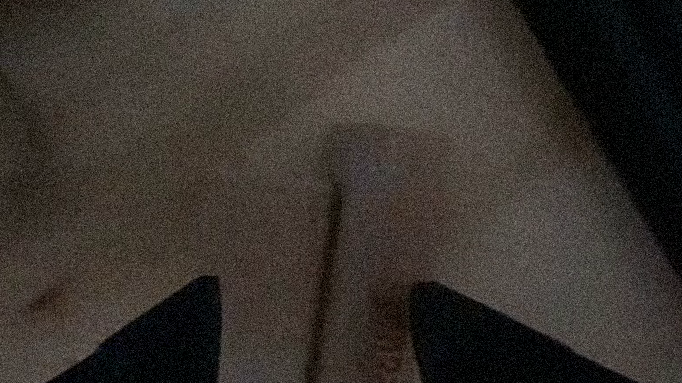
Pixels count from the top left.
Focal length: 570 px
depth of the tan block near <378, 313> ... 11.1 cm
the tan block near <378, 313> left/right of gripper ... right
